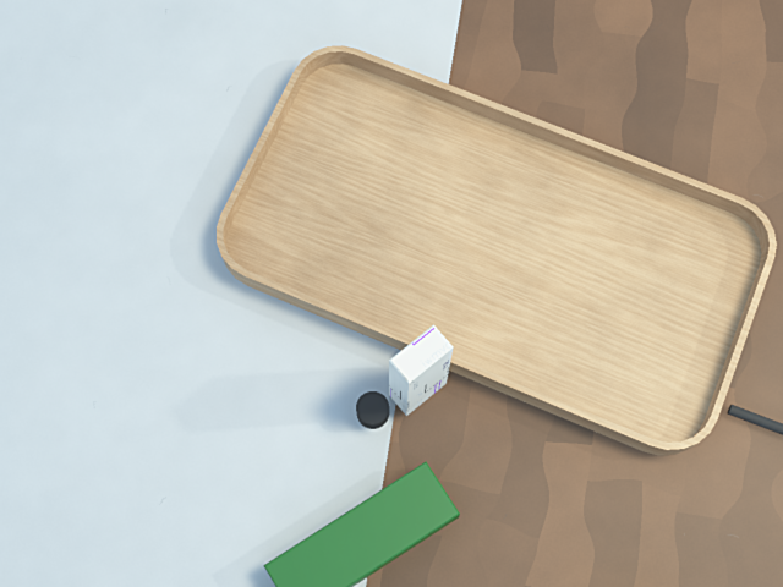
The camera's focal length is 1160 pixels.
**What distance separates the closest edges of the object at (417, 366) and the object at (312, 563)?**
30 millimeters

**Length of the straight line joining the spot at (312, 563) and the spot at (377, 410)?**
89 millimeters

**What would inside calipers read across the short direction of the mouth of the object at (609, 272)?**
149 millimeters

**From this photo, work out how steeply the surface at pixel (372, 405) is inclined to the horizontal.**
0°

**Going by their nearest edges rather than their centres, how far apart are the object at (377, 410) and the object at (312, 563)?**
32 millimeters

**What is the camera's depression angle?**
73°

